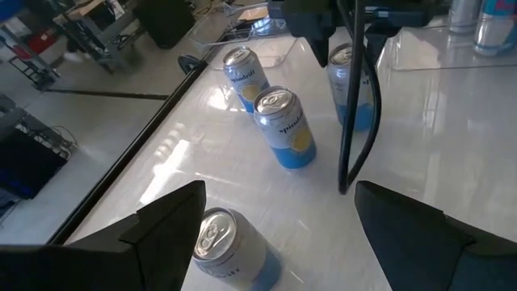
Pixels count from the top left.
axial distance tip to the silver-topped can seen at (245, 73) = 378 mm
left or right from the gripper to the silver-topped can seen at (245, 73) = left
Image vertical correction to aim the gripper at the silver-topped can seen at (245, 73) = up
